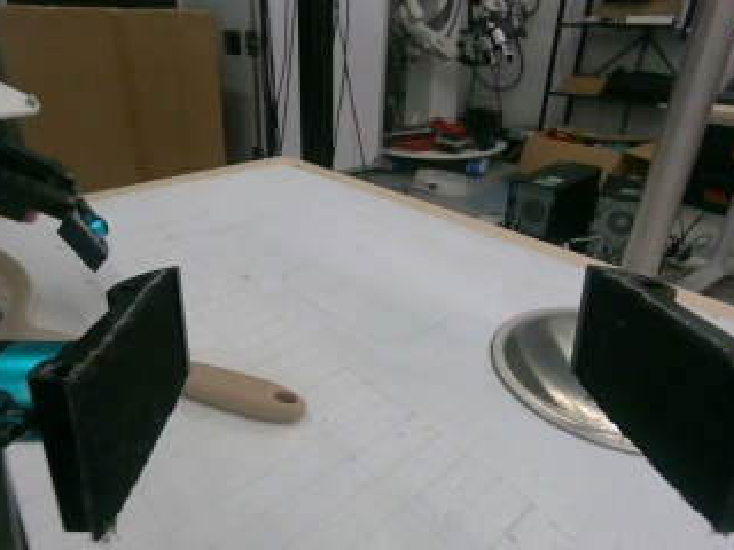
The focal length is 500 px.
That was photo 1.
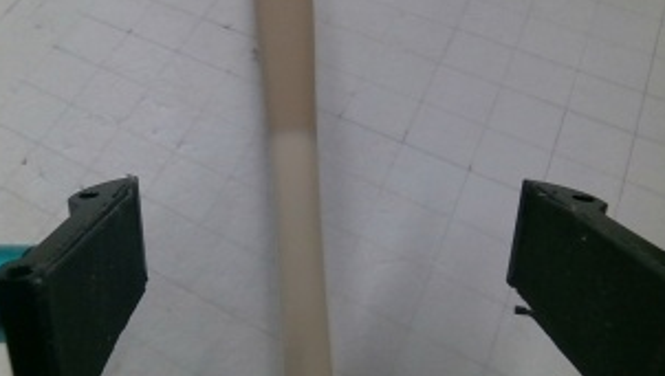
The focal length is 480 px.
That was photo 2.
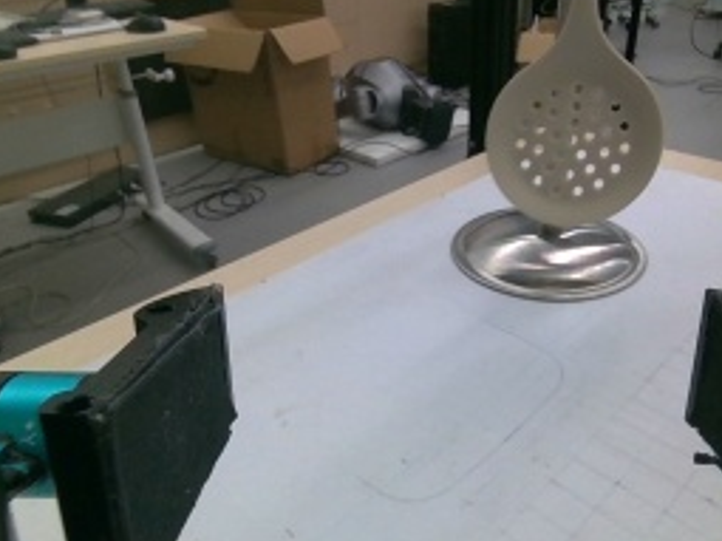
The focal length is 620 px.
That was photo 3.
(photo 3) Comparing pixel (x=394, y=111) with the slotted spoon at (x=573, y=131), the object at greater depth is pixel (x=394, y=111).
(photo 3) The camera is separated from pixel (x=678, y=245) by 473 millimetres.
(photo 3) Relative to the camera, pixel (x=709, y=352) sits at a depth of 93 millimetres.
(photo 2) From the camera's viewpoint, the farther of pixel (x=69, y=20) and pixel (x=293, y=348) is pixel (x=69, y=20).
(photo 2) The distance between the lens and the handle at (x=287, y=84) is 174 millimetres.
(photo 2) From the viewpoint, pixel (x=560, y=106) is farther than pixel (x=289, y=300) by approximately 39 millimetres.
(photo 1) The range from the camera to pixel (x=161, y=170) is 2127 millimetres.
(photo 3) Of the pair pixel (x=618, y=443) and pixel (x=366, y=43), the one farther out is pixel (x=366, y=43).
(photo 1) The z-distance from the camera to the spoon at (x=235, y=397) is 280 millimetres.
